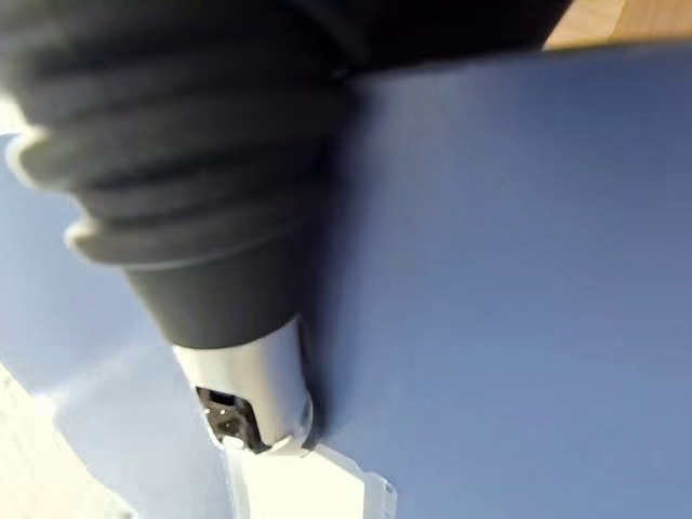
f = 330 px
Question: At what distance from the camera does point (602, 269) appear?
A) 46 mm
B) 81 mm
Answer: B)

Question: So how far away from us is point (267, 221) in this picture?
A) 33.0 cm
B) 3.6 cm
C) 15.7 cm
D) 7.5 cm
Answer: D)

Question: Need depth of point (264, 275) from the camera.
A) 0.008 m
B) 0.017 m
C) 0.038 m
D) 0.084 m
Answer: D)

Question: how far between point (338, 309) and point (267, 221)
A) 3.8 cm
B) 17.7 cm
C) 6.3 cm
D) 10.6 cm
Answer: A)

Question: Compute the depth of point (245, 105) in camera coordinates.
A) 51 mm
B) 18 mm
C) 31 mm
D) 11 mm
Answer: A)

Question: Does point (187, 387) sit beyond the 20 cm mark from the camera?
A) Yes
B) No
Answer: B)

